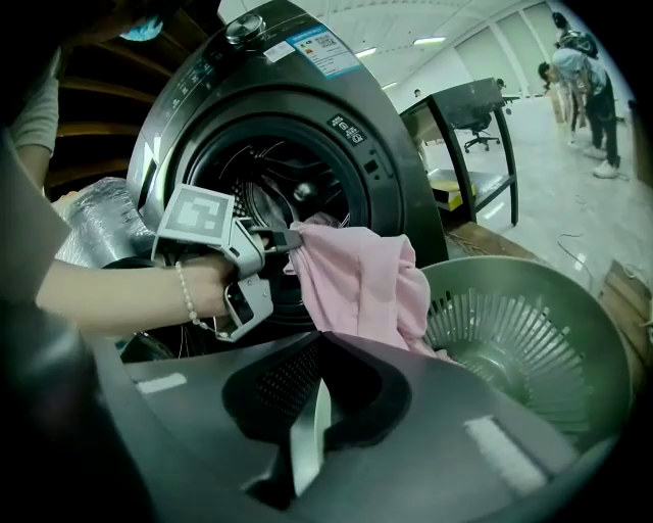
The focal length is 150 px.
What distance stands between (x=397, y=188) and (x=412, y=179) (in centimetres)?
3.1

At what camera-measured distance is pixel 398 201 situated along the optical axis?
23.4cm

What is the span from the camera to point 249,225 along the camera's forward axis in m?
0.16

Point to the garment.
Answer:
[358, 276]

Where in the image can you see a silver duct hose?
(96, 219)

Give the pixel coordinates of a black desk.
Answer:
(468, 112)

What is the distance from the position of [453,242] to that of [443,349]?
0.46 metres

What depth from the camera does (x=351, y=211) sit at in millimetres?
255

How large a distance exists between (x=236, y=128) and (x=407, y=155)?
27.0 cm

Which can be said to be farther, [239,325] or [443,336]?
[443,336]

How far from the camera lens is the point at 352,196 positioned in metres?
0.24

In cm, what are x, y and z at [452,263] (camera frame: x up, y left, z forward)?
(-0.6, -17.9, 18.1)

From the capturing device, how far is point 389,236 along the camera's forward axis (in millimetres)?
268

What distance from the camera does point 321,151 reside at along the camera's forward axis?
0.20 meters

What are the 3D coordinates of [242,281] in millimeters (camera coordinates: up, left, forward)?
(-23, 86, 149)

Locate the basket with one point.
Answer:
(531, 338)

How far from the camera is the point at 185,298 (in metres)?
0.11

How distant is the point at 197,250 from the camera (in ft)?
0.44

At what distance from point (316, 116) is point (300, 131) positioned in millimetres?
31

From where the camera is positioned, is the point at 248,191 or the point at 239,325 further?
the point at 248,191
